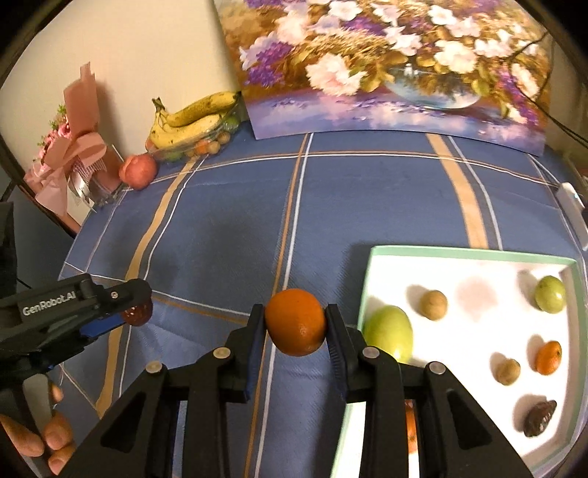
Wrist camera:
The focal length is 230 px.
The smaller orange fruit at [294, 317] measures one inch across.
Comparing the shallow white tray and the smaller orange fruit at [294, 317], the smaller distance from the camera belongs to the smaller orange fruit.
